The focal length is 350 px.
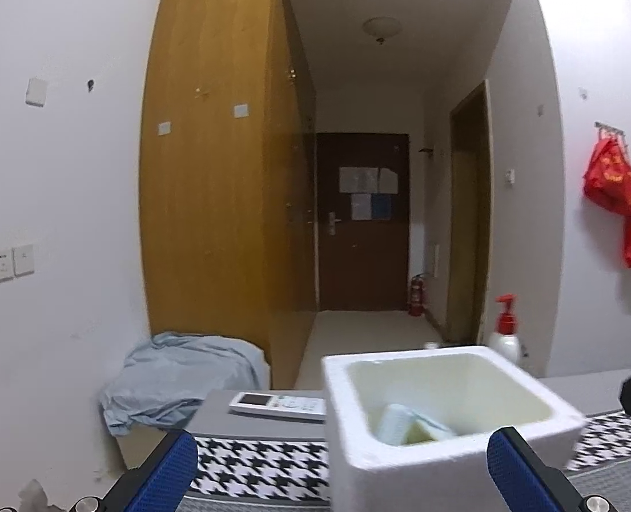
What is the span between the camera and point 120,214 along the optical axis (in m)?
1.318

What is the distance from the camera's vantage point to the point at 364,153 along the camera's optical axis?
12.710ft

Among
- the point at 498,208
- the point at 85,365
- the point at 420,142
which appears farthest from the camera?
the point at 420,142

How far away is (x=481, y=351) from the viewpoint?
0.324 metres

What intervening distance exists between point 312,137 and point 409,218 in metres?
1.401

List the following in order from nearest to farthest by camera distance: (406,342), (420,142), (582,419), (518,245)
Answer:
(582,419) → (518,245) → (406,342) → (420,142)

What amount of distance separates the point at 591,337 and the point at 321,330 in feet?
8.065

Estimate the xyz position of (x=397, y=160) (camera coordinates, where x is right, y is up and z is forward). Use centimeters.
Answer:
(90.0, 111.3, 384.8)

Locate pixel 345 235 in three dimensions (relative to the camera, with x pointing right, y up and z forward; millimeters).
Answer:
(331, 235, 3974)

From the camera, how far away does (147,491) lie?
6.9 centimetres

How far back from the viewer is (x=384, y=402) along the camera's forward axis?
0.310m

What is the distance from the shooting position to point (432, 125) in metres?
3.364

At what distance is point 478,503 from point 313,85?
4087 millimetres

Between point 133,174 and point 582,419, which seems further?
point 133,174

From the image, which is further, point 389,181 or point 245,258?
point 389,181

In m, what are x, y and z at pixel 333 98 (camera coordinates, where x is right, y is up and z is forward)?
(0.180, 1.869, 3.841)

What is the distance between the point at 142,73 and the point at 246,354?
1412 millimetres

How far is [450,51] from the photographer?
2532mm

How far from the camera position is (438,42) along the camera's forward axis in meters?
2.409

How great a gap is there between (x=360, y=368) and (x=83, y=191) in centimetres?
122.2

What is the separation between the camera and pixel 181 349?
54.56 inches

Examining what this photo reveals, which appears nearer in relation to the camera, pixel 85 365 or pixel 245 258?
pixel 85 365

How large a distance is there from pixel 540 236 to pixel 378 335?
1.985m
